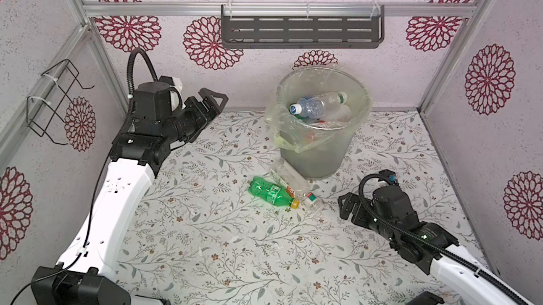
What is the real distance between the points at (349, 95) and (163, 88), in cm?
60.1
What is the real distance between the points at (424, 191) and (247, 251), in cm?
59.7
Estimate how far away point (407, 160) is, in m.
1.083
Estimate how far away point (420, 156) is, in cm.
109.6
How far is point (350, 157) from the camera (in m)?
1.097
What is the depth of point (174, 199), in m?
0.988
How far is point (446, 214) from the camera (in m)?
0.954
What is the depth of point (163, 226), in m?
0.931
